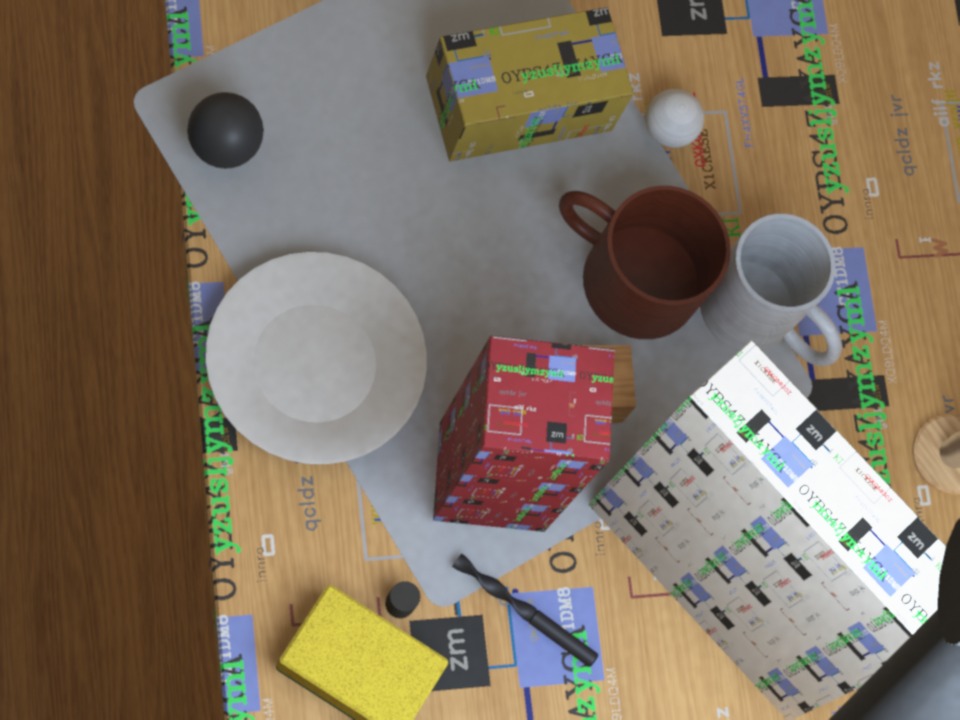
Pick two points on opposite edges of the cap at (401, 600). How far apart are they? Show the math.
Real span ≈ 2.6 cm
Edge pixels: (391, 615), (413, 584)
Span in pixels = √((413 − 391)² + (615 − 584)²) = 38 px
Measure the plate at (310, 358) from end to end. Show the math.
Real span ≈ 14.8 cm
Edge pixels: (206, 358), (426, 358)
Span in pixels = 426 − 206 = 220 px
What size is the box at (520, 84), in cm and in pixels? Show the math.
Real span ≈ 13.6 cm
Edge pixels: (433, 101), (624, 65)
Span in pixels = √((624 − 433)² + (101 − 65)²) = 194 px
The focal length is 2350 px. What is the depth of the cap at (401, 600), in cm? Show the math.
Distance = focal length × real span / span in pixels = 2350 × 2.6 / 38 = 160.8 cm
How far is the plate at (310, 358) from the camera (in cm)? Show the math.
Distance = focal length × real span / span in pixels = 2350 × 14.8 / 220 = 158.1 cm
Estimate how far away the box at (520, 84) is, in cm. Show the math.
Distance = focal length × real span / span in pixels = 2350 × 13.6 / 194 = 164.7 cm
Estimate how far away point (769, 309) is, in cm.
156.2
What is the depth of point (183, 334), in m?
2.42
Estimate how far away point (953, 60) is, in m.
1.74
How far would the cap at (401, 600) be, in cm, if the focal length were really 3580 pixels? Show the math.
Distance = focal length × real span / span in pixels = 3580 × 2.6 / 38 = 244.9 cm
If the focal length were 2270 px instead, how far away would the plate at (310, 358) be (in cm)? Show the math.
Distance = focal length × real span / span in pixels = 2270 × 14.8 / 220 = 152.7 cm
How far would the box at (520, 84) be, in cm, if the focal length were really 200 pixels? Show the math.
Distance = focal length × real span / span in pixels = 200 × 13.6 / 194 = 14.0 cm
